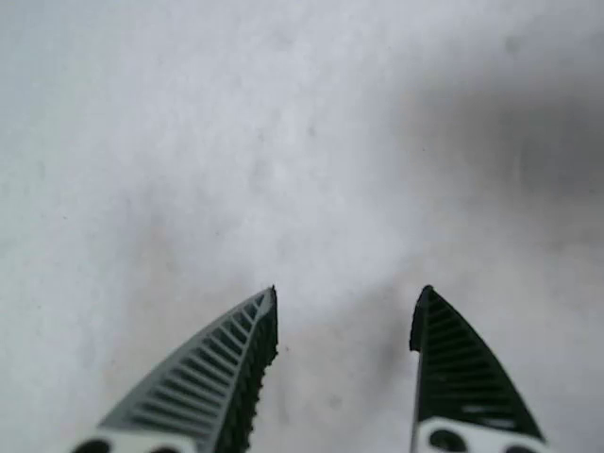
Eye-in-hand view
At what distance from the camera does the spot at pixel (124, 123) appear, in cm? 20.7 cm
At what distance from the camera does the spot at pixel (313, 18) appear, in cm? 17.8 cm
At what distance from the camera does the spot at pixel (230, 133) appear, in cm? 18.5 cm
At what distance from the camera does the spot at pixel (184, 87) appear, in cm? 19.6 cm
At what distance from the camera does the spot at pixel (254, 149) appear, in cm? 18.1 cm
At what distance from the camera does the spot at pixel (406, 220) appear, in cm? 15.6 cm
